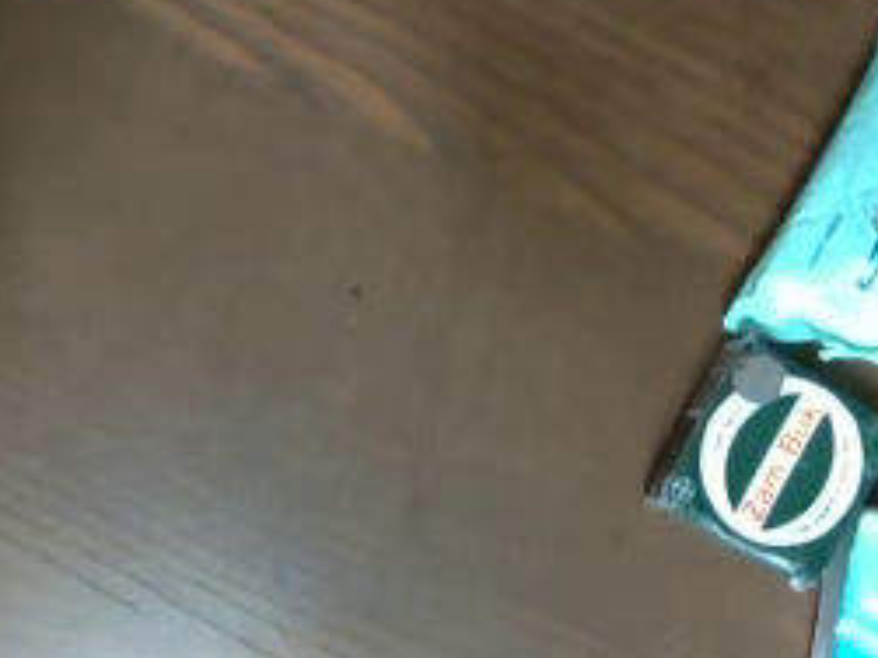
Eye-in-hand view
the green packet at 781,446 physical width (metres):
0.07
